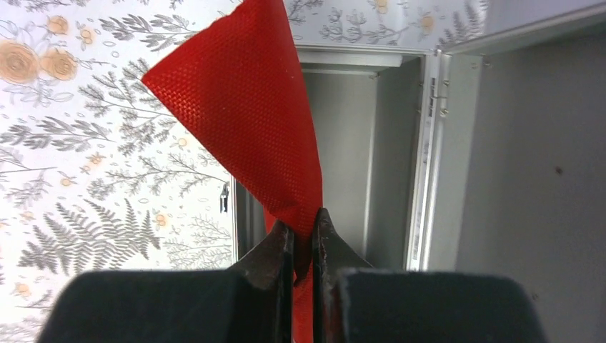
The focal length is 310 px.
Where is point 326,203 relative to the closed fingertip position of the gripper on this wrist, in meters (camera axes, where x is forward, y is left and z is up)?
(0.231, -0.027, -0.016)

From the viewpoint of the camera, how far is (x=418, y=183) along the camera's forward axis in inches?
10.21

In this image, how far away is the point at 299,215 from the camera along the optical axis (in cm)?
11.5

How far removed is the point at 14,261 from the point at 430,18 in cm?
55.2

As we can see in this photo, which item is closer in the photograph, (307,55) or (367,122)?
(307,55)

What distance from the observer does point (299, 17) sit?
0.335 m

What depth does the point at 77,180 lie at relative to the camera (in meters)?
0.340

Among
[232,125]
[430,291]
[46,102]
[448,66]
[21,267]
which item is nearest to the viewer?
[430,291]

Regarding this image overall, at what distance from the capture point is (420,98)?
0.840ft

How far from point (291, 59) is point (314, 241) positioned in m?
0.065

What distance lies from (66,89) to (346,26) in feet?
1.004

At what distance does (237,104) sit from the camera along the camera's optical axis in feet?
0.315

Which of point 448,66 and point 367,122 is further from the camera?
point 367,122

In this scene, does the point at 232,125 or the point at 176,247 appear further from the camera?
the point at 176,247

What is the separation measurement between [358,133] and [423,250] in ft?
0.513

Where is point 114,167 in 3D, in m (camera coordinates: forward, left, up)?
(0.342, 0.213, 0.008)

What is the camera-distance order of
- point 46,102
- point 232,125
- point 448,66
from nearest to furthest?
1. point 232,125
2. point 448,66
3. point 46,102

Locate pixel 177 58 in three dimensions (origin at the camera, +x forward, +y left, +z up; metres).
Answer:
(0.088, 0.037, 0.034)

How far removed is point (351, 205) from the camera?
386mm

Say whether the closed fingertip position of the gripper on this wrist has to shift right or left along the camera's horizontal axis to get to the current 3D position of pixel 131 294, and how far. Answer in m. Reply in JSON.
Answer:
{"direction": "left", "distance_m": 0.017}

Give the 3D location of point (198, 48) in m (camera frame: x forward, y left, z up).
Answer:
(0.090, 0.032, 0.037)

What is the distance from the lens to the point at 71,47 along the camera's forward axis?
0.313 meters

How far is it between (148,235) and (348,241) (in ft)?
0.795

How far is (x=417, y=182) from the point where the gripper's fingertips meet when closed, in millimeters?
146

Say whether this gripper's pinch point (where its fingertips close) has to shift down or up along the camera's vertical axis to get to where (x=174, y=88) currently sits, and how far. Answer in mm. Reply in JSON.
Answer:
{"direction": "up", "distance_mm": 43}

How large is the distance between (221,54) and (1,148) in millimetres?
377

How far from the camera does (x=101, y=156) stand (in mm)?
338
